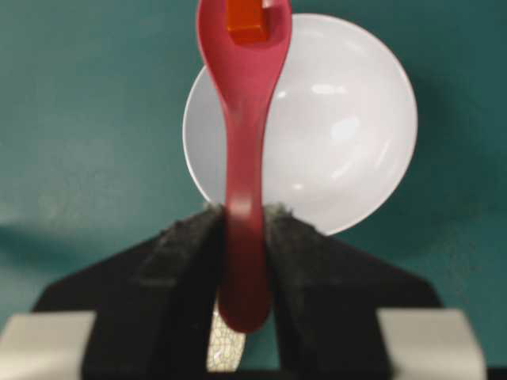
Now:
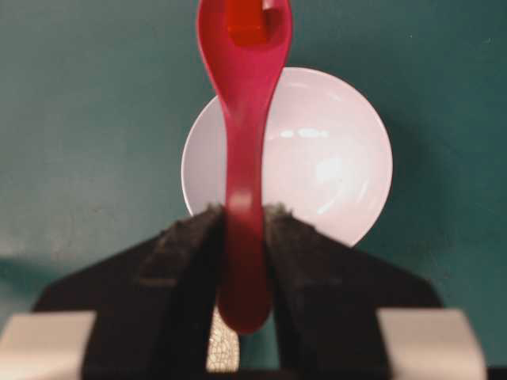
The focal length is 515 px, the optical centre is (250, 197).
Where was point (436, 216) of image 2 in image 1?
[462, 181]
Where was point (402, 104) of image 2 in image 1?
[426, 57]
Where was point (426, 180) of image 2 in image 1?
[452, 141]
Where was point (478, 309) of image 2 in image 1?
out of view
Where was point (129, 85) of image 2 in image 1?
[127, 39]
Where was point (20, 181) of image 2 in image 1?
[13, 144]
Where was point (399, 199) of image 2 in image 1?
[422, 163]
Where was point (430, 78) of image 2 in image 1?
[459, 28]
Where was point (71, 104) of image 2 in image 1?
[65, 60]
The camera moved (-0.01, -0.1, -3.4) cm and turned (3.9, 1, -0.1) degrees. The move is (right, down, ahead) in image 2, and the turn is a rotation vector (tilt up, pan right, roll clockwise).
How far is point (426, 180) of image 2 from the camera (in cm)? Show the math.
Same point in image 1: (452, 141)
Lens distortion: small
Without the rotation = (452, 141) rotated by (-3.9, -1, 0.1) degrees = (441, 177)
Parallax in x = 441 - 426 = 15 px
Pixels from centre = 441 - 250 = 191 px
Depth = (focal length × move right - pixels from centre × move ahead) / parallax = (515 × (-0.01) - 191 × (-3.4)) / 15 = (-5.15 - (-649.4)) / 15 = 644.25 / 15 = 43.0 cm
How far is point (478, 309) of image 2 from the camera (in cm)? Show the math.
Same point in image 1: out of view, so can't triangulate
Estimated depth ≈ 39.0 cm
